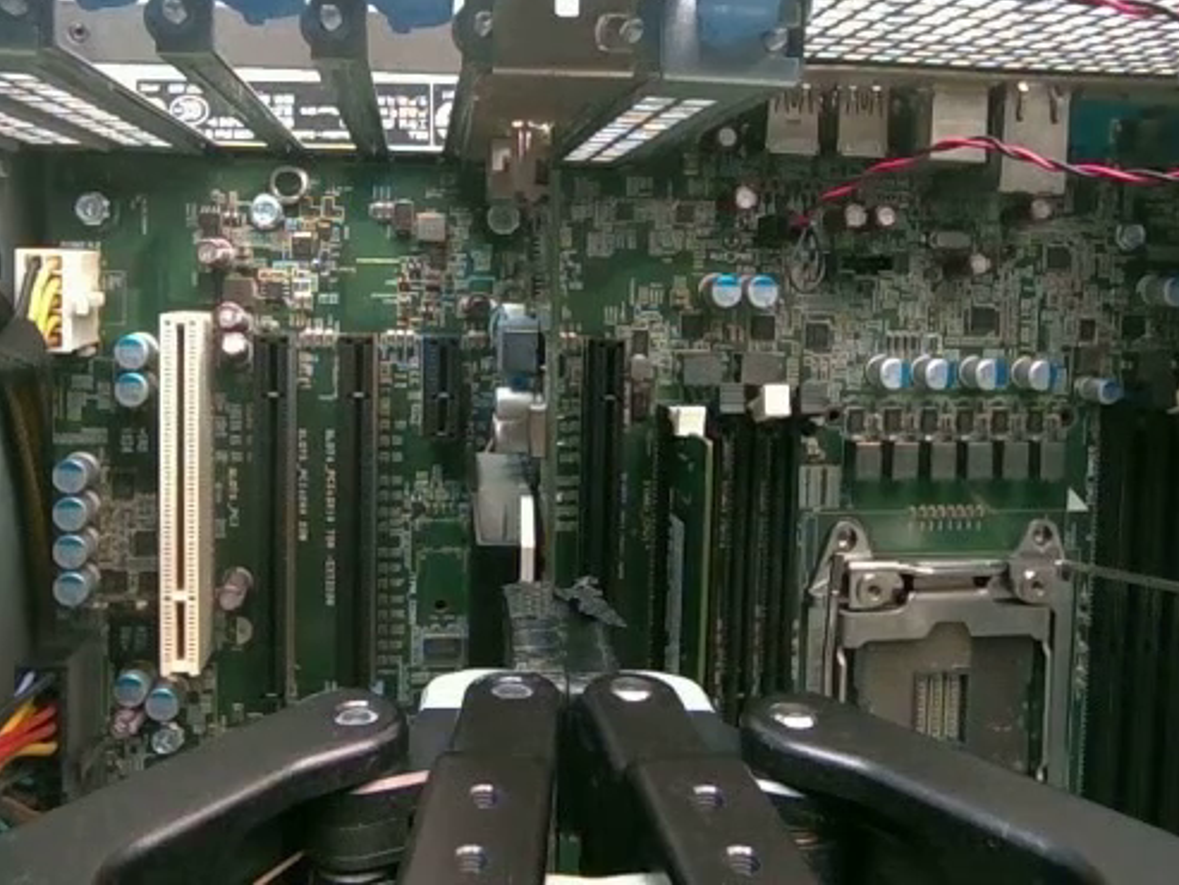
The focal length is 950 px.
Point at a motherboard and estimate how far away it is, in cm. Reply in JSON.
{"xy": [776, 436], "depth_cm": 24.1}
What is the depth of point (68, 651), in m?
0.214
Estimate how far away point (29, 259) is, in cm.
20.4
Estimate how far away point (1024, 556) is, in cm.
25.3
